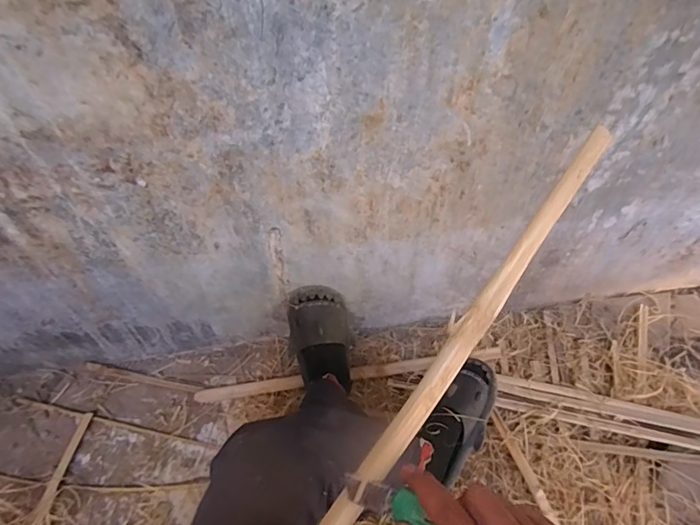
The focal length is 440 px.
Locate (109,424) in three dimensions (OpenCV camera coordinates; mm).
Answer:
(-529, 358, 1002)

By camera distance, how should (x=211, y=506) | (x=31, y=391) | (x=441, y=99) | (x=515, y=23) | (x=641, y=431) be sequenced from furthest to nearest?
(x=31, y=391) > (x=641, y=431) > (x=441, y=99) > (x=515, y=23) > (x=211, y=506)

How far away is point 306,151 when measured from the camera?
0.711 meters

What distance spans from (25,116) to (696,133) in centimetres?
107.5

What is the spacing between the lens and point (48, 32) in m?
0.547

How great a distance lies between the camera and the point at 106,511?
88.7cm

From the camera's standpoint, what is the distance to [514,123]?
0.709 meters

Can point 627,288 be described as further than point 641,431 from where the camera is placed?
Yes

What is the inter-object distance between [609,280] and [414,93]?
773 millimetres

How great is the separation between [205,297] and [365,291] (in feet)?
1.139

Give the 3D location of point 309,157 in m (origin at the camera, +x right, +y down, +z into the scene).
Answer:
(-0.064, -0.172, 0.719)

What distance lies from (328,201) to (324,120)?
16.1 cm

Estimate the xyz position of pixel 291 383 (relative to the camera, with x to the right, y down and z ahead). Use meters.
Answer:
(-0.133, 0.280, 1.027)

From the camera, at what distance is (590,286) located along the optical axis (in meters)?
1.095

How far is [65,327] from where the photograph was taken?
3.204 ft

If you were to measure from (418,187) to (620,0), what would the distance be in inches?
15.31

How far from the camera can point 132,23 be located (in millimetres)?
546

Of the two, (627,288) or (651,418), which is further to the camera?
(627,288)

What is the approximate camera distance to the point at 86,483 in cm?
92.1

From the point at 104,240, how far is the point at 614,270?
1122 millimetres

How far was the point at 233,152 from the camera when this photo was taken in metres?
0.697

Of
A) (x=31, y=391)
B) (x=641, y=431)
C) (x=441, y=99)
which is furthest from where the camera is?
(x=31, y=391)

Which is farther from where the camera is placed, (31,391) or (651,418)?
(31,391)
